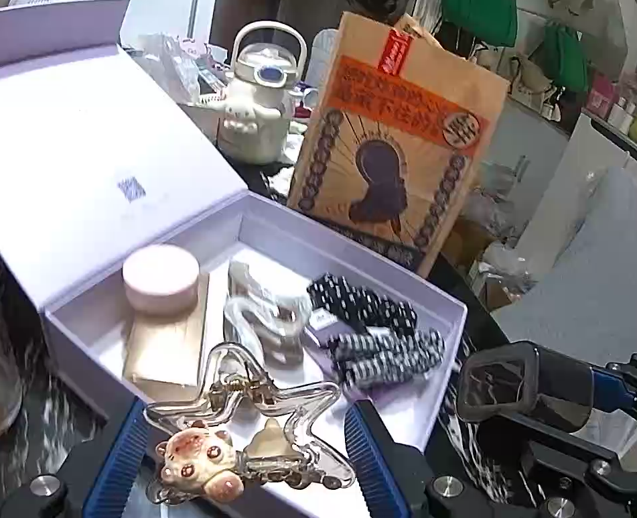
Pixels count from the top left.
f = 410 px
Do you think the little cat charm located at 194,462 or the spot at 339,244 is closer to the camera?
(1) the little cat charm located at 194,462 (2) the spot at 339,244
1

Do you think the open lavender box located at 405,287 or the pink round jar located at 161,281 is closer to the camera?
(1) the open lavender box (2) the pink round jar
2

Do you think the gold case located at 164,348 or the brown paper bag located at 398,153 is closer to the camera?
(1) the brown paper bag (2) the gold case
2

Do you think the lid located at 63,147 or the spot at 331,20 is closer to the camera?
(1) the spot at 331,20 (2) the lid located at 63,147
2

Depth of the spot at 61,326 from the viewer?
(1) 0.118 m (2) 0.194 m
2

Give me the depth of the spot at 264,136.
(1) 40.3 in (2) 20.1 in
2

